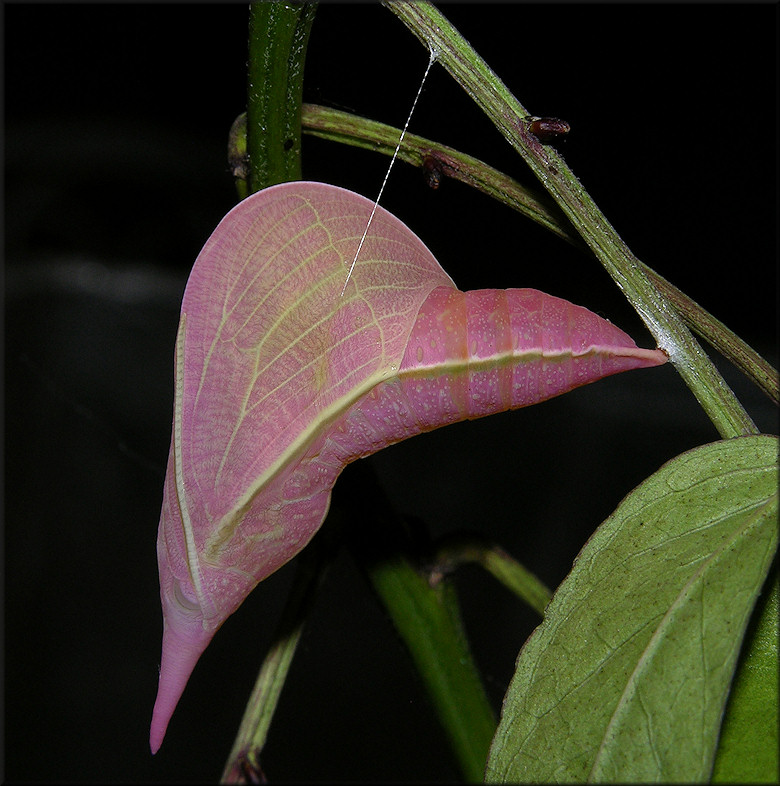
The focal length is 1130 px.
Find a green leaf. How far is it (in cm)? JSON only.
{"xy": [645, 628], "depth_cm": 5.2}
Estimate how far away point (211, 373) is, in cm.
5.7
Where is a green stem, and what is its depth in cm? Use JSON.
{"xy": [533, 212], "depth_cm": 6.0}
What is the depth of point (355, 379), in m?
0.057
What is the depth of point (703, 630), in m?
0.050
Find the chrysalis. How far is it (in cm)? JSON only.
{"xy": [326, 386], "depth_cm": 5.8}
